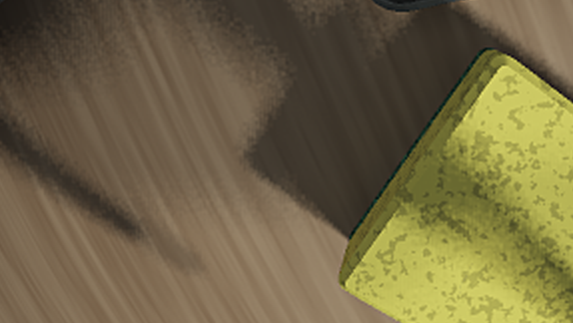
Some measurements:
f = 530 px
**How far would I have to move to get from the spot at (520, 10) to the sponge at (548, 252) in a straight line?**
Straight line: 6.0 cm.

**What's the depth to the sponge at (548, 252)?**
10.8 cm from the camera.

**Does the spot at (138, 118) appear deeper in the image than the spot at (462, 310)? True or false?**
true

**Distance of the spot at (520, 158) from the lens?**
About 10.4 cm.

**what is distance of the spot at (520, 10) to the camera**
Somewhere near 12.0 cm.

